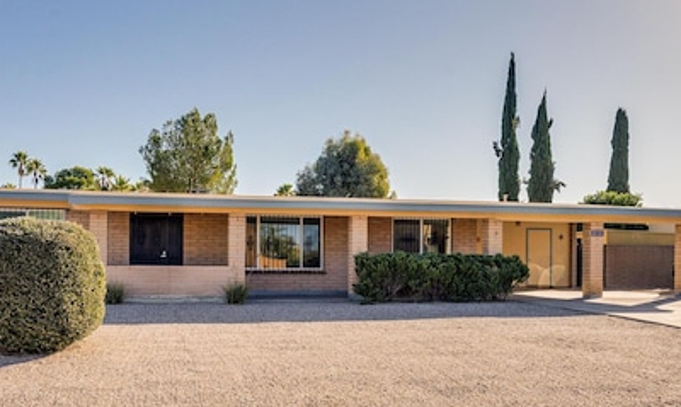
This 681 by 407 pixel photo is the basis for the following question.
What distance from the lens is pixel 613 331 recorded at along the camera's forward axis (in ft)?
35.6

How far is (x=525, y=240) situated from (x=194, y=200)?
11724 millimetres

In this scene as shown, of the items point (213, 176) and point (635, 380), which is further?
point (213, 176)

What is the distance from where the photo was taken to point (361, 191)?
35765mm

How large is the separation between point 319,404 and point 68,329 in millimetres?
3925

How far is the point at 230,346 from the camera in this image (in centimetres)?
885

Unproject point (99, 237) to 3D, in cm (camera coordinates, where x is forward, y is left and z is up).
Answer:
(1515, 621, -88)

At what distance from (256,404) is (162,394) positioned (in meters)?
1.06

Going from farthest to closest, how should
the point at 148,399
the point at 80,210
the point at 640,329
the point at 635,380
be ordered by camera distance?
the point at 80,210
the point at 640,329
the point at 635,380
the point at 148,399

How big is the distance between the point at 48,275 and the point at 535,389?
20.0 ft

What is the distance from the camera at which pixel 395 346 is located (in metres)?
9.03

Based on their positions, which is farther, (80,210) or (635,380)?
(80,210)

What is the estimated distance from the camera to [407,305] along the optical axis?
14.8 meters

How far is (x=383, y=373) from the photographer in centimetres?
711

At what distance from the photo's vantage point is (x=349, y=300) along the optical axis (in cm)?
1605

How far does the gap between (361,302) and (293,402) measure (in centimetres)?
954

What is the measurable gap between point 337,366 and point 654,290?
17.7m

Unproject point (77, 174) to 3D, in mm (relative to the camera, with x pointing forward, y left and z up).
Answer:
(49062, 21866, 2376)

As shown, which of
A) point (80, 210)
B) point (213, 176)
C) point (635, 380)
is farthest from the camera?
point (213, 176)

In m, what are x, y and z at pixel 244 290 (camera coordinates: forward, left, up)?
(15.09, 2.47, -2.23)

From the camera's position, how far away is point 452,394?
6.18m

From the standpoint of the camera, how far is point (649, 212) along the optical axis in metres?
17.8

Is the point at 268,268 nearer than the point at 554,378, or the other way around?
the point at 554,378
